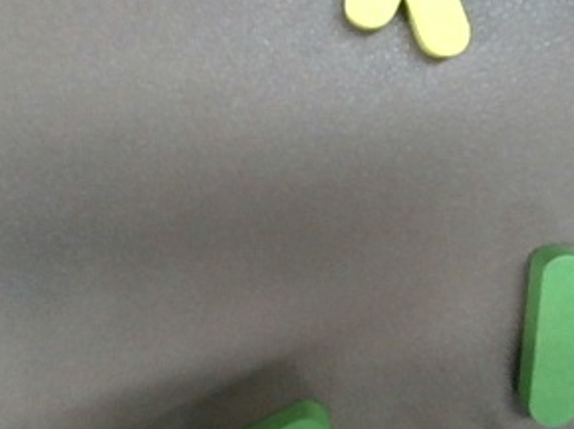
Prompt: How far away does the surface at (124,159) sit from the point where this was shot? (Unit: centimeters) A rough figure will do.
Response: 14 cm

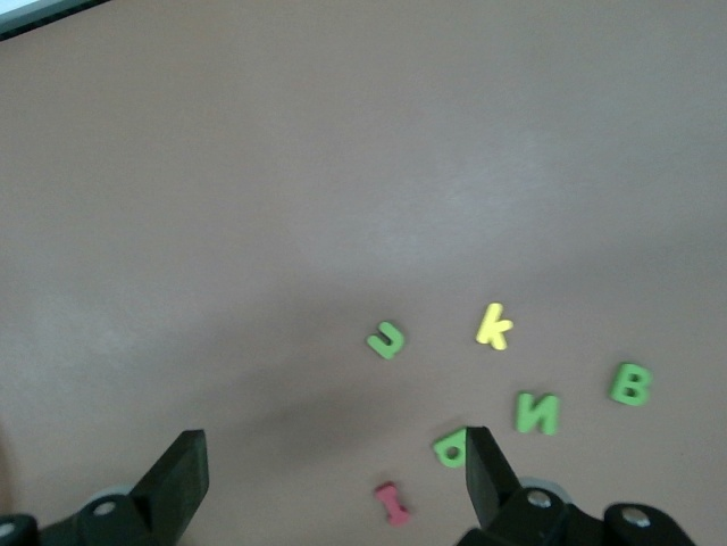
Prompt: How far away does the surface at (208,312) sit from the point where this was shot? (Unit: centimeters) A rough figure will do.
Response: 36 cm

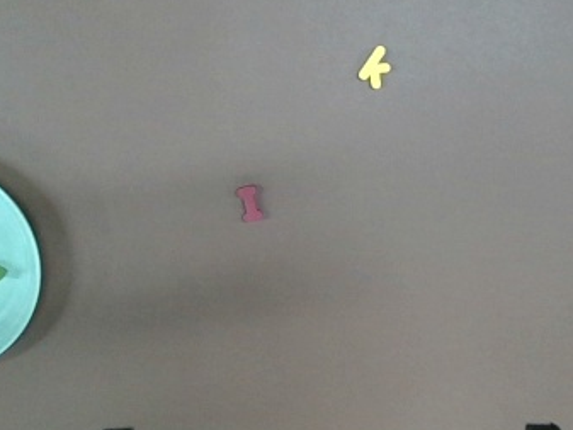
Prompt: How far away does the surface at (16,119) sit from the point where this was shot? (Unit: centimeters) A rough figure will do.
Response: 61 cm

